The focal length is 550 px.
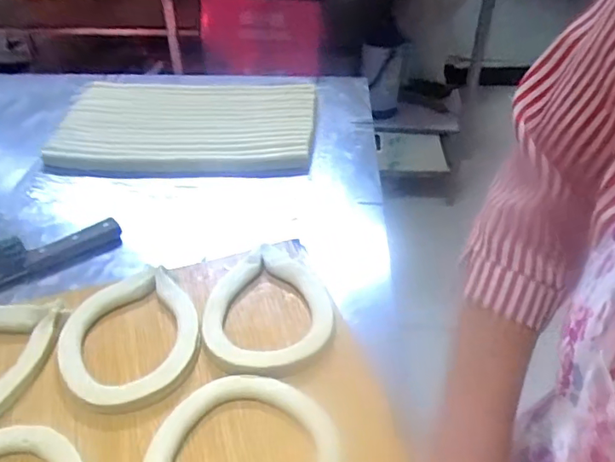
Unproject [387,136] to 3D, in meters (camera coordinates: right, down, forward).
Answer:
(0.328, -0.388, 2.253)

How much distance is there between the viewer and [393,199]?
84.51 inches

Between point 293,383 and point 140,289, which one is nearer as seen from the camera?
point 293,383

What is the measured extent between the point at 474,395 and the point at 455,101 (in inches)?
82.18

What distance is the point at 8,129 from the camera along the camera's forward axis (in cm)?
96.9

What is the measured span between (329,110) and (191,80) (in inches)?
12.48

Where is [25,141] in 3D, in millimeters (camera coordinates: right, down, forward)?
(-480, -153, 929)

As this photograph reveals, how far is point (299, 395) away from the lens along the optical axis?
0.521 metres

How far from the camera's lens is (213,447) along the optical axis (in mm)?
496

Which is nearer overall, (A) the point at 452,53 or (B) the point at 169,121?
(B) the point at 169,121

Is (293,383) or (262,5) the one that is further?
(262,5)

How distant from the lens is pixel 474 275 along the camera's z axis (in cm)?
38.2

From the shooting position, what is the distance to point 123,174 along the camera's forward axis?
862 millimetres

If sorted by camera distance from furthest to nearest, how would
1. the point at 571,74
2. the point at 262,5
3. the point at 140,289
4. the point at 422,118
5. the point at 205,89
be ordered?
the point at 422,118 → the point at 262,5 → the point at 205,89 → the point at 140,289 → the point at 571,74

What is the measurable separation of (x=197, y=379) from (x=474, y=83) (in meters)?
2.066

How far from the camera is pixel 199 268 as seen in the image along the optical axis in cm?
67.0

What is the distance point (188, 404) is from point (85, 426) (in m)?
0.098

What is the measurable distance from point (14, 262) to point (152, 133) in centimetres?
31.4

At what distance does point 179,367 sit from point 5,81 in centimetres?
86.0

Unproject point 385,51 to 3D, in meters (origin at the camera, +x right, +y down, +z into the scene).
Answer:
(0.305, -0.702, 2.139)

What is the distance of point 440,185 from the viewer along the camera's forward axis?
220.0 cm

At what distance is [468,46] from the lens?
6.982 ft

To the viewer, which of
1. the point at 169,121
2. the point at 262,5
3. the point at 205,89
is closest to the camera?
the point at 169,121
